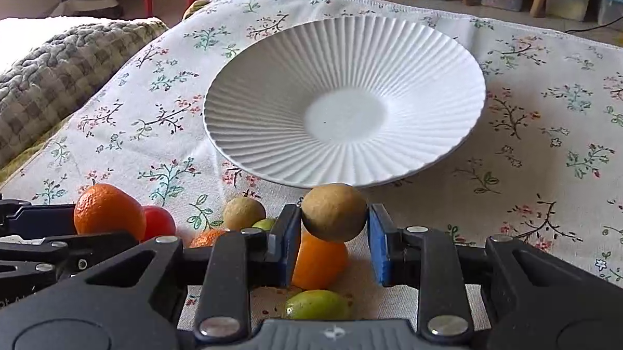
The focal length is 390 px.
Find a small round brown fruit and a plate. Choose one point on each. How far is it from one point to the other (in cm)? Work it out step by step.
Small round brown fruit: at (334, 210), depth ≈ 13.5 cm
Plate: at (360, 102), depth ≈ 31.9 cm
Gap across the image ≈ 5.3 cm
Depth gap = 31.9 − 13.5 = 18.4 cm
Distance = √(gap across the image² + depth gap²) = √(5.3² + 18.4²) = 19.1 cm
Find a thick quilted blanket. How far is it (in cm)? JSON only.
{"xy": [57, 64], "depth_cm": 39.0}
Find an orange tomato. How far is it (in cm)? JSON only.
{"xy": [320, 261], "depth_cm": 19.4}
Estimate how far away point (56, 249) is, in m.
0.12
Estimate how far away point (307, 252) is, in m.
0.20
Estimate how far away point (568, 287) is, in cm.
6.0
